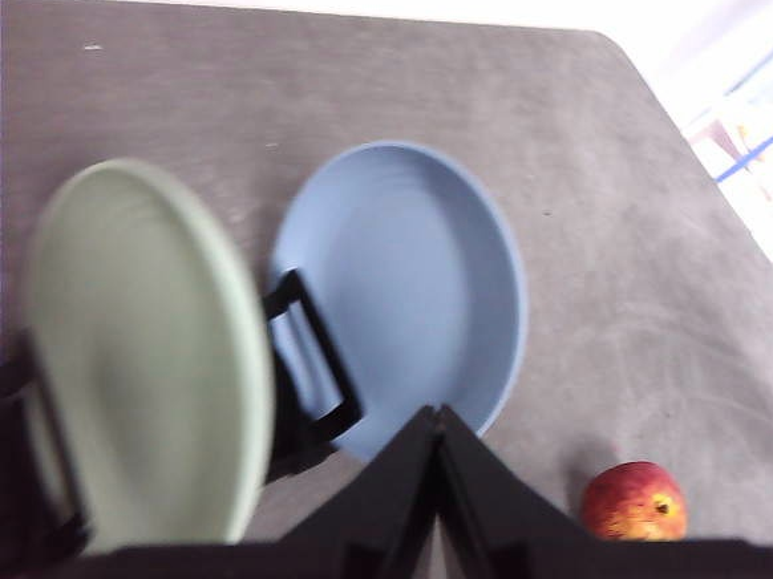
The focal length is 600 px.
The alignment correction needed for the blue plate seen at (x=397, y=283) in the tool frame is 2.5 centimeters to the left and 5.5 centimeters down.
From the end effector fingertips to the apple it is 36.4 centimeters.
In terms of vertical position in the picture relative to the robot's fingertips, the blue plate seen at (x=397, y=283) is further up.
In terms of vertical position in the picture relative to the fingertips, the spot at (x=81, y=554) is further down.
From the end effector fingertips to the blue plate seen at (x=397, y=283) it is 26.9 centimeters.
